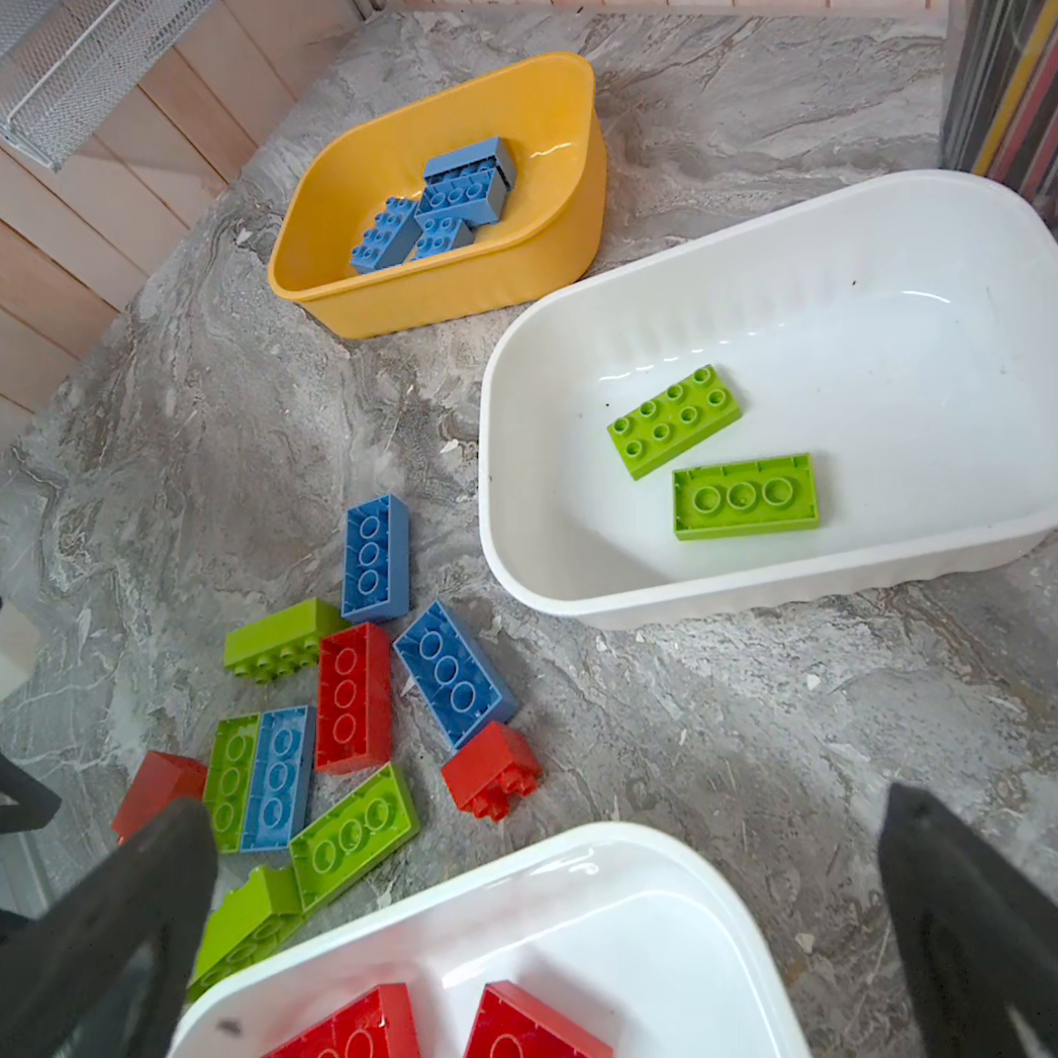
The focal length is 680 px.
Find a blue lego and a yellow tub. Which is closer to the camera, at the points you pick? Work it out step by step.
Blue lego: at (377, 522), depth ≈ 39.2 cm
Yellow tub: at (533, 101), depth ≈ 48.6 cm
Comparison: 39.2 < 48.6
Answer: blue lego
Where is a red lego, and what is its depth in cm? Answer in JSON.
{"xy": [492, 771], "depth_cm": 28.9}
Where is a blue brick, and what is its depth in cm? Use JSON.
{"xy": [445, 662], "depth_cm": 33.3}
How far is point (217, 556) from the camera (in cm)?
46.5
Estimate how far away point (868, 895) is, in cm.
24.3
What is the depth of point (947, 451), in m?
0.30
